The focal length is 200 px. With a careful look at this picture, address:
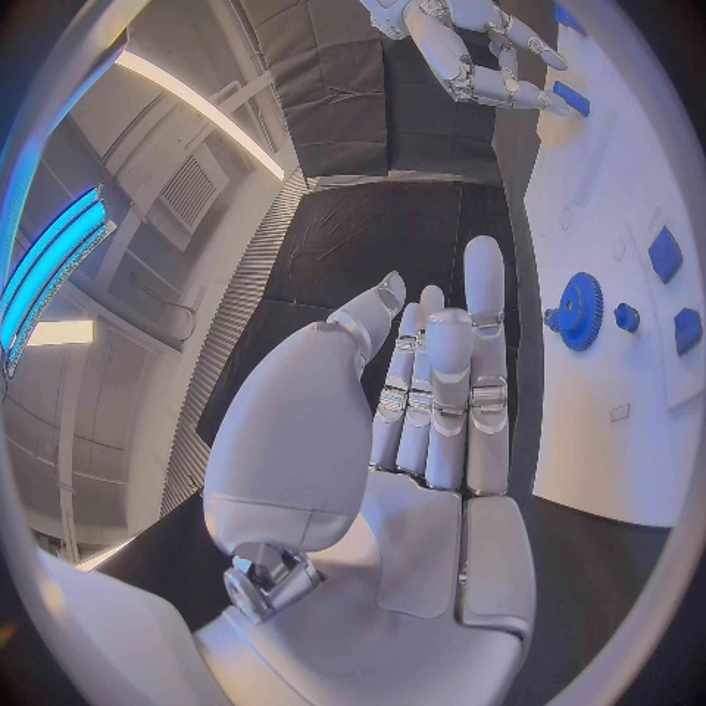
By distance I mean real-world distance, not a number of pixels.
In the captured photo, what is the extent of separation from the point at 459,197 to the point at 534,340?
3.058ft

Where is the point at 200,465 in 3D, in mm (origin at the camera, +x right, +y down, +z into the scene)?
(-1018, 575, 995)

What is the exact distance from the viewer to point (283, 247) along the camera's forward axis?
118.0 centimetres

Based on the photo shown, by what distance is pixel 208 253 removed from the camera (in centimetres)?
157.9

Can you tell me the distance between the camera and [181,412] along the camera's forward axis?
3.953 feet

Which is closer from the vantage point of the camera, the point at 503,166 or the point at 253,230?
the point at 503,166

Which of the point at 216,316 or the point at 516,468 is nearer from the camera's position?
the point at 516,468

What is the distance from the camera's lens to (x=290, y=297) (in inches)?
40.64

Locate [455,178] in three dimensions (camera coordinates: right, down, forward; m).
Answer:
(0.545, -0.788, 0.878)

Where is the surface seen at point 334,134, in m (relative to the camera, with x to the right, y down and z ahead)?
(-0.134, -1.044, 0.911)

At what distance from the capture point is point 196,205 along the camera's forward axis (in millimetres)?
1366

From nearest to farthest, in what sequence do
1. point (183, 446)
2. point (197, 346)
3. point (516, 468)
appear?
point (516, 468), point (183, 446), point (197, 346)

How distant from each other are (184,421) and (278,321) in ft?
3.496

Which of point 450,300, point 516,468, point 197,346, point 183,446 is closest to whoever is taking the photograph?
point 516,468

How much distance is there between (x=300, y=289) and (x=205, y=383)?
916 millimetres

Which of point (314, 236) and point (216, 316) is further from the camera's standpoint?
point (216, 316)

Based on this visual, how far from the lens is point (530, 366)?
21.9 centimetres

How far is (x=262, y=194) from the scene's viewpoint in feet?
5.226

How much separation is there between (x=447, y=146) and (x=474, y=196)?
10.59 inches

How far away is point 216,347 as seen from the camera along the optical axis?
1220 millimetres

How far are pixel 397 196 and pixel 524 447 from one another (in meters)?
1.097

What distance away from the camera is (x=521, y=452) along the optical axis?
0.698 feet

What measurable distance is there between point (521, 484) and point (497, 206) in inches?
41.36
